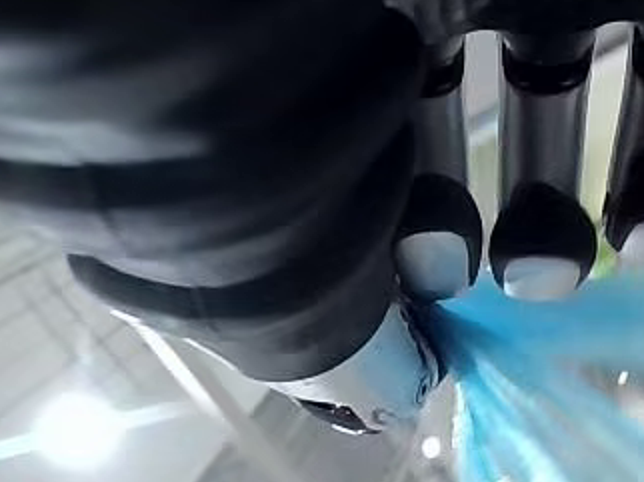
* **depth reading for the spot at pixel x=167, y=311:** 82 mm
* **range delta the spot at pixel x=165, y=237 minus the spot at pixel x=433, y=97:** -39 mm
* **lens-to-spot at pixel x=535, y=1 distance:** 74 mm
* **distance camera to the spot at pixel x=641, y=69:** 102 mm
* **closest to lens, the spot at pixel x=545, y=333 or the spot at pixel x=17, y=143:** The spot at pixel x=17, y=143
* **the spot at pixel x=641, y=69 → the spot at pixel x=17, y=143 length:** 93 mm
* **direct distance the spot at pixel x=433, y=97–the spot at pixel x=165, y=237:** 57 mm
